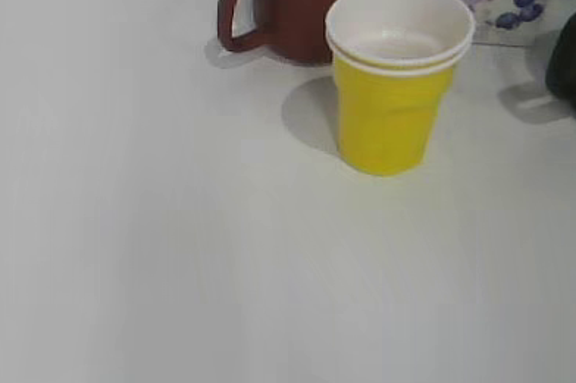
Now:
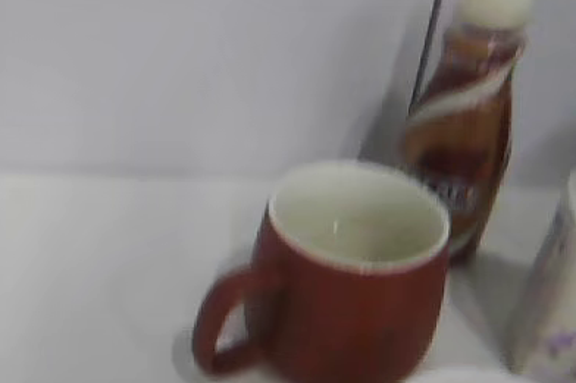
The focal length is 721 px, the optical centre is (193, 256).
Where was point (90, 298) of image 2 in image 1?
[142, 28]
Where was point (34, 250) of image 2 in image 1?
[96, 5]
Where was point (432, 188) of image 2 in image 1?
out of view
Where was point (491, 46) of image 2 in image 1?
out of view
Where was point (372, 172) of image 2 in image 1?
out of view
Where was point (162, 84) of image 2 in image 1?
out of view
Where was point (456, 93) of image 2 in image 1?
out of view
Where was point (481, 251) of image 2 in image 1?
out of view
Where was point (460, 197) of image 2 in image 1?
out of view
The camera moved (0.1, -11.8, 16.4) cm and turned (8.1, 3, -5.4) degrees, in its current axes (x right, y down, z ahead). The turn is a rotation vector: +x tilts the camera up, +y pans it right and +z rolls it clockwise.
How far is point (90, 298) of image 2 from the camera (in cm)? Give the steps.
Same point in image 1: (142, 28)
Lens distortion: small
With the camera's turn undone = (142, 28) rotated by (-8.1, -3, 5.4) degrees = (123, 130)
Disparity in y = 130 - 298 = -168 px
Pixels from centre = 130 - 256 = -126 px
Depth = (focal length × move down - pixels from centre × move ahead) / disparity = (721 × (-11.8) - (-126) × 16.4) / (-168) = (-8507.8 - (-2066.4)) / (-168) = -6441.4 / (-168) = 38.3 cm
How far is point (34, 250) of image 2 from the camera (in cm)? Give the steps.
Same point in image 1: (96, 5)
Lens distortion: small
With the camera's turn undone = (96, 5) rotated by (-8.1, -3, 5.4) degrees = (80, 104)
Disparity in y = 104 - 250 = -146 px
Pixels from centre = 104 - 256 = -152 px
Depth = (focal length × move down - pixels from centre × move ahead) / disparity = (721 × (-11.8) - (-152) × 16.4) / (-146) = (-8507.8 - (-2492.8)) / (-146) = -6015 / (-146) = 41.2 cm
